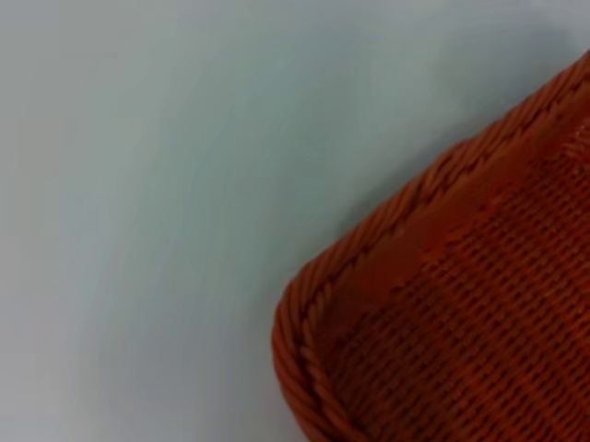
### How far is the surface at (169, 342) from where the picture was taken?
Approx. 26.5 cm

### depth of the tabletop near (166, 203)
Approx. 28.5 cm

